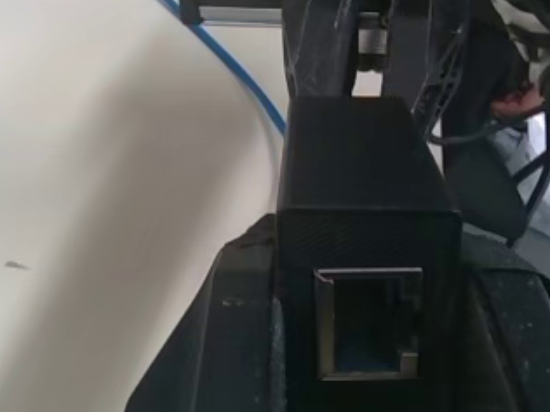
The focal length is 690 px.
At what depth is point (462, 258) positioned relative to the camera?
0.08 metres

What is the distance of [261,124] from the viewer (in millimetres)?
365

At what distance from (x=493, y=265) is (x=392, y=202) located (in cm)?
1.5

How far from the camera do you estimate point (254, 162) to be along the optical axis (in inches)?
13.08

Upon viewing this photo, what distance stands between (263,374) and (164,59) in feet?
1.06

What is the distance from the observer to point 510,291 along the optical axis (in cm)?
7.5

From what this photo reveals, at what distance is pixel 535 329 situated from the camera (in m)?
0.07

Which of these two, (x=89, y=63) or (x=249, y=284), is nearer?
(x=249, y=284)

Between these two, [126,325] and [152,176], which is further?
[152,176]

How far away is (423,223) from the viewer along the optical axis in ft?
0.24

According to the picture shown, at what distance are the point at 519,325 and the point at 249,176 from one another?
0.841 ft

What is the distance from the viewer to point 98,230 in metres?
0.25

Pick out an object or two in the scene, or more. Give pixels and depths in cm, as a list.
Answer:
- small black box [366,270]: 7.4 cm

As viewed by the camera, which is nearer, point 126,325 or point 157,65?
point 126,325

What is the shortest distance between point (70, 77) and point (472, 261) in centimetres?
27.0

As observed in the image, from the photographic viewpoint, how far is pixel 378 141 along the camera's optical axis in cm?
9.3

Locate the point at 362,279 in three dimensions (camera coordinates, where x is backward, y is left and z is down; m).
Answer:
(-0.074, -0.009, 0.008)

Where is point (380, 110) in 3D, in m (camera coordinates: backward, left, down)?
(-0.103, -0.016, -0.014)
